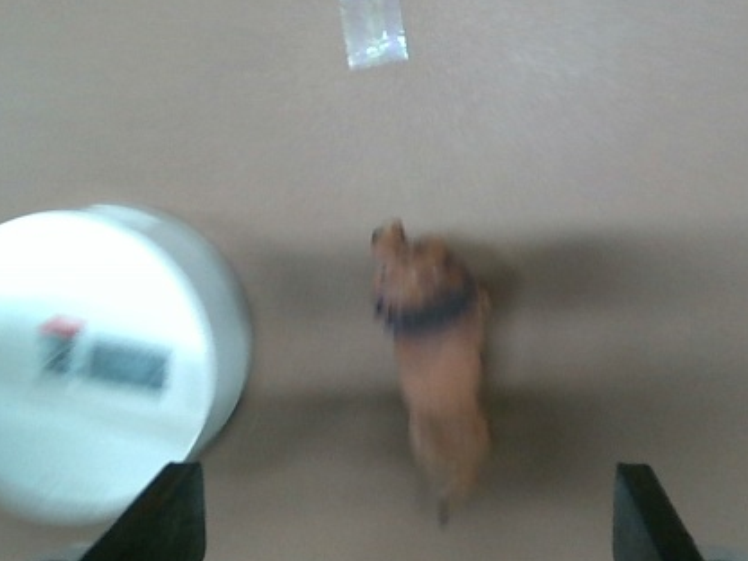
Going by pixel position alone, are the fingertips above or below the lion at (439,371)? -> below
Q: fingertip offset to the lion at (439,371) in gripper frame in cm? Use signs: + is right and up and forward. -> +0.5, +0.4, +7.2
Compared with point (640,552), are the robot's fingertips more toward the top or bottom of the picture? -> top
